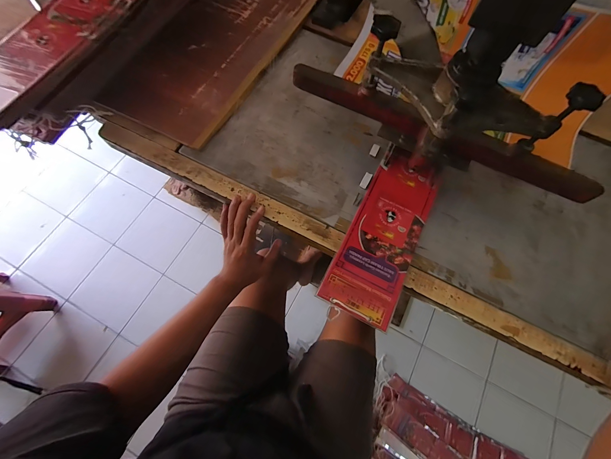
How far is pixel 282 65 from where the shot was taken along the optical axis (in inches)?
22.00

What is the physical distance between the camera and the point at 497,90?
1.090 feet

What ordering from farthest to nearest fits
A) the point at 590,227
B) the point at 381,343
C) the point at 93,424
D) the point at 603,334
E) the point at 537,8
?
the point at 381,343 → the point at 590,227 → the point at 603,334 → the point at 93,424 → the point at 537,8

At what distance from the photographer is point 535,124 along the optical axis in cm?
34.5

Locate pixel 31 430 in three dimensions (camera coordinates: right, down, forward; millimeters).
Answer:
(-291, 213, 285)

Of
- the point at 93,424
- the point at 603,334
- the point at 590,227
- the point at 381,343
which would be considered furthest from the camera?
the point at 381,343

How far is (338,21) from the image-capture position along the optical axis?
61.5 cm

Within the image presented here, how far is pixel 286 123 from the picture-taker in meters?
0.508

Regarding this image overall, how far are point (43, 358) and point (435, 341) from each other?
5.926ft

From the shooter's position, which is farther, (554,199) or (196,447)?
(554,199)

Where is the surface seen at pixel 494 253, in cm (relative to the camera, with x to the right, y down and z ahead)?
(30.5, 3.8, 43.2)

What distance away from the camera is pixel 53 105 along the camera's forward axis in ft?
1.388

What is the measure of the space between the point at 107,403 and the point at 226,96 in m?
0.519

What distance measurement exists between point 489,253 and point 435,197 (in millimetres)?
122

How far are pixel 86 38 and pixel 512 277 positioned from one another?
77.6 centimetres

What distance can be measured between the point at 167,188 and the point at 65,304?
71.9cm

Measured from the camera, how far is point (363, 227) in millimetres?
433

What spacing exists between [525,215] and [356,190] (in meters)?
0.290

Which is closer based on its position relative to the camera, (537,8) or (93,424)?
(537,8)

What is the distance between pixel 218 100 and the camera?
0.511m

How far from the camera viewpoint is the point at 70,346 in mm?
1246

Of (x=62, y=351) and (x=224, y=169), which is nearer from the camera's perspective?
(x=224, y=169)

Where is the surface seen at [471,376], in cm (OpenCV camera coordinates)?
(74.7, 66.0, 120.7)
